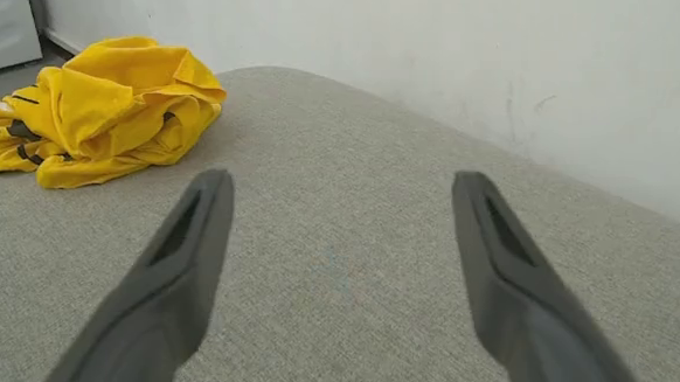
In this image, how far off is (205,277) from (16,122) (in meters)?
0.434

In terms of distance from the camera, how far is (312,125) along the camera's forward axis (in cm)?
51.2

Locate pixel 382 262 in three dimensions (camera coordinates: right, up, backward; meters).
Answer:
(0.025, -0.041, -0.347)

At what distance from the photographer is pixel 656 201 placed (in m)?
0.547

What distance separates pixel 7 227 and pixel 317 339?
0.776 feet

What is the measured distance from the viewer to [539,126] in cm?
60.5

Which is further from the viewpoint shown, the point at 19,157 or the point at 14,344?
the point at 19,157

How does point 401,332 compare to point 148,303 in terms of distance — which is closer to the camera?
point 148,303

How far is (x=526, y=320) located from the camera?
0.079m

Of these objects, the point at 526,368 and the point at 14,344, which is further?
the point at 14,344

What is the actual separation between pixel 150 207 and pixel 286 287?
5.09 inches

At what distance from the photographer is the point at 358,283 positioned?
1.092ft

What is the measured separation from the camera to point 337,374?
28.2 centimetres

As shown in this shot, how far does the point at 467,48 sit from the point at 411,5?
89 millimetres

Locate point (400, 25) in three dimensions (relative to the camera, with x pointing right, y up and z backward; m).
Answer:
(0.073, 0.203, -0.686)

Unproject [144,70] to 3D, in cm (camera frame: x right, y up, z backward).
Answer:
(-15.1, 9.2, -43.6)

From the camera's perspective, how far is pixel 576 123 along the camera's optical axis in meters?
0.572

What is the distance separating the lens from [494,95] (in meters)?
0.629

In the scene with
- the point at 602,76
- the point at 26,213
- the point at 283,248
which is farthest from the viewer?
the point at 602,76

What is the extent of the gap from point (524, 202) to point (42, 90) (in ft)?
1.282

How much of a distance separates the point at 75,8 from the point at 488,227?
165.1 centimetres

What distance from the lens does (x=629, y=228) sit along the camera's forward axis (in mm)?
401

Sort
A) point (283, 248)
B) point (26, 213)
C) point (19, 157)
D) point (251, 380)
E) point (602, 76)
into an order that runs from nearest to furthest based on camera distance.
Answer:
point (251, 380) < point (283, 248) < point (26, 213) < point (19, 157) < point (602, 76)
